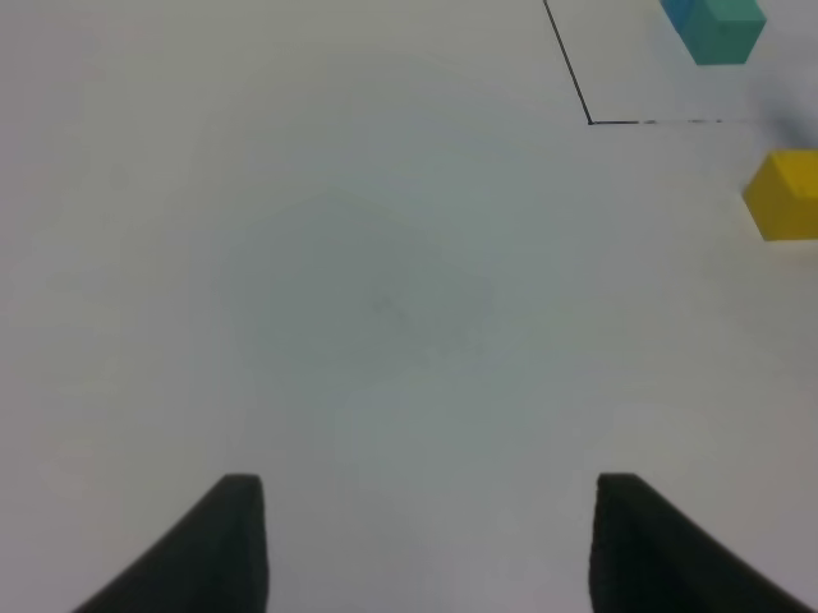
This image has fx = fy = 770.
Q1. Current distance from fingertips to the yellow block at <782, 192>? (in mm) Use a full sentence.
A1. From the fingertips, the distance to the yellow block at <782, 192> comes to 422 millimeters.

